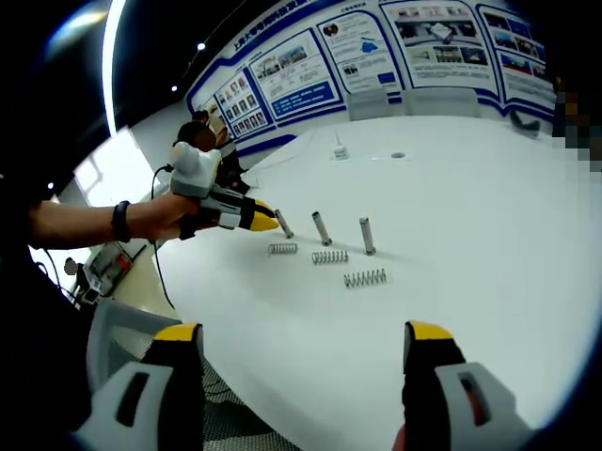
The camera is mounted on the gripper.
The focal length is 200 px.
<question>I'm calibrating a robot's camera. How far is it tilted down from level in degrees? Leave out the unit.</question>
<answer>33</answer>
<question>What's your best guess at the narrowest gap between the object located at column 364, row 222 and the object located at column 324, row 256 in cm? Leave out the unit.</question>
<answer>2.5</answer>
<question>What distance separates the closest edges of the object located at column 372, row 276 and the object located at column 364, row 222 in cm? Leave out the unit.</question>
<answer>3.0</answer>
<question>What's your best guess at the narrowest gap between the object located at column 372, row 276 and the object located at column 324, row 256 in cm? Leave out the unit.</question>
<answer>3.0</answer>
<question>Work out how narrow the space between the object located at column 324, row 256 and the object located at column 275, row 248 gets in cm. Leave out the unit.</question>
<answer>3.7</answer>
